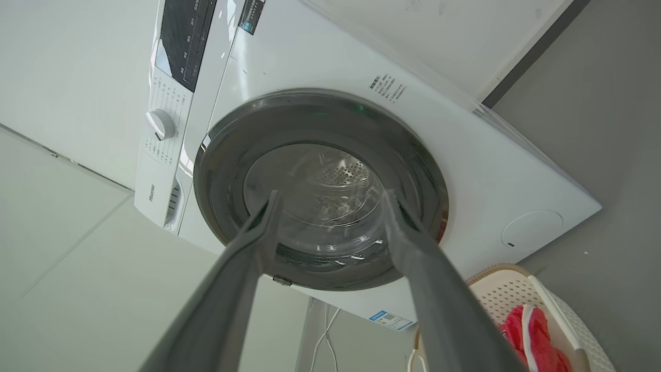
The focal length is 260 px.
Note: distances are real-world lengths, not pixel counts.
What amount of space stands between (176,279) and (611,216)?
60.64 inches

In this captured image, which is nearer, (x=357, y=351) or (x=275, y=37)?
(x=275, y=37)

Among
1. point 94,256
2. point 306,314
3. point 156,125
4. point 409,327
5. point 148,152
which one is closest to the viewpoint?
point 156,125

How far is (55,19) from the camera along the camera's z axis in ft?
3.036

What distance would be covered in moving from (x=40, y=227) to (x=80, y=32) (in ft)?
2.834

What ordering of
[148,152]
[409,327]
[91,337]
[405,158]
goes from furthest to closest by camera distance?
[91,337] → [409,327] → [148,152] → [405,158]

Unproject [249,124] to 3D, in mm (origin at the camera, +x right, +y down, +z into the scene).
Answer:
(-123, -95, 404)

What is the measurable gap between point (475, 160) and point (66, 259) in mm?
1572

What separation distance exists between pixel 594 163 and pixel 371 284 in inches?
22.10

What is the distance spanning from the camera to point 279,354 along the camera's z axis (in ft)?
4.083

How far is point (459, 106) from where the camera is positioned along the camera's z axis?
1.246ft

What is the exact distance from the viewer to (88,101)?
1.109 meters

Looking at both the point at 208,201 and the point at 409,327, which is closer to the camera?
the point at 208,201

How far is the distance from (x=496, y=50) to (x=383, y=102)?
2.341 feet

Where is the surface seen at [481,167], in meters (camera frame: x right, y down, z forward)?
(0.263, -0.029, 0.432)

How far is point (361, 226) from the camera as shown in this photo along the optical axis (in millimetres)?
611

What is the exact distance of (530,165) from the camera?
1.377 ft

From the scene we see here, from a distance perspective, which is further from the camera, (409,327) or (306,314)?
(306,314)

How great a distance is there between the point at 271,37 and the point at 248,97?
0.100 m

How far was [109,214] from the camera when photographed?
1.281m

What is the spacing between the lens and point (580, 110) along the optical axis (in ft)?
1.998

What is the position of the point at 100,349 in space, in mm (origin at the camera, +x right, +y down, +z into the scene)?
(-886, 647, 959)

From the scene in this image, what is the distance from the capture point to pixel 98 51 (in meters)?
0.976
